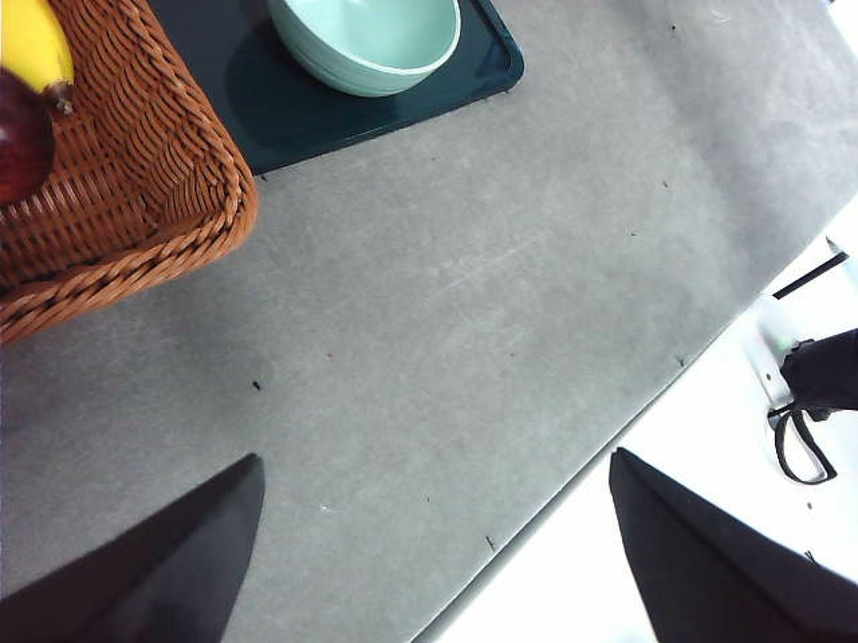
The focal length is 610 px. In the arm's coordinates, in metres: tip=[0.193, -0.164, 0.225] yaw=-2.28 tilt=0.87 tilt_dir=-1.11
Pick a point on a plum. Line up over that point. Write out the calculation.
Plum: pixel (16, 141)
Where the gripper would land: (264, 545)
Gap right in the picture ≈ -0.124 m
Gap up in the picture ≈ 0.144 m
Picture right, in the arm's axes = (cos(yaw), sin(yaw)) = (cos(-2.28), sin(-2.28)) = (-0.651, -0.759)
Picture up, in the arm's axes = (-sin(yaw), cos(yaw)) = (0.759, -0.651)
Move = gap right * picture right + gap up * picture up = -0.124 * (-0.651, -0.759) + 0.144 * (0.759, -0.651) = (0.190, 0.000) m
Target = tip + move = (0.193, -0.164) + (0.190, 0.000) = (0.383, -0.164) m
Length of the move = sqrt(0.190^2 + 0.000^2) = 0.190 m
Lined up before the move (within 0.02 m)? 0.190 >= 0.02, so no
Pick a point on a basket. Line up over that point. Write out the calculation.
Basket: pixel (134, 202)
Where the gripper would land: (264, 545)
Gap right in the picture ≈ -0.084 m
Gap up in the picture ≈ 0.158 m
Picture right, in the arm's axes = (cos(yaw), sin(yaw)) = (cos(-2.28), sin(-2.28)) = (-0.651, -0.759)
Picture up, in the arm's axes = (-sin(yaw), cos(yaw)) = (0.759, -0.651)
Move = gap right * picture right + gap up * picture up = -0.084 * (-0.651, -0.759) + 0.158 * (0.759, -0.651) = (0.175, -0.039) m
Target = tip + move = (0.193, -0.164) + (0.175, -0.039) = (0.368, -0.203) m
Length of the move = sqrt(0.175^2 + (-0.039)^2) = 0.179 m
Lined up before the move (within 0.02 m)? 0.179 >= 0.02, so no
